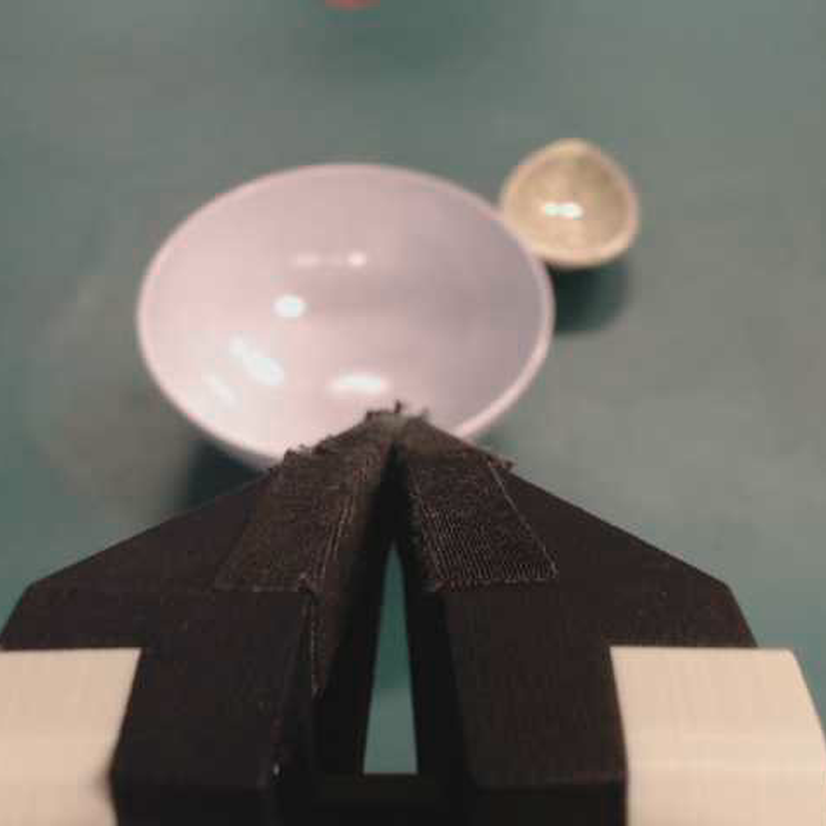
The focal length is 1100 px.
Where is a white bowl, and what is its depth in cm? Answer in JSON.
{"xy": [322, 296], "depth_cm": 41.8}
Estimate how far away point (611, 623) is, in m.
0.069
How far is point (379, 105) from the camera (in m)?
0.520
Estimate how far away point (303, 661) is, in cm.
6.9
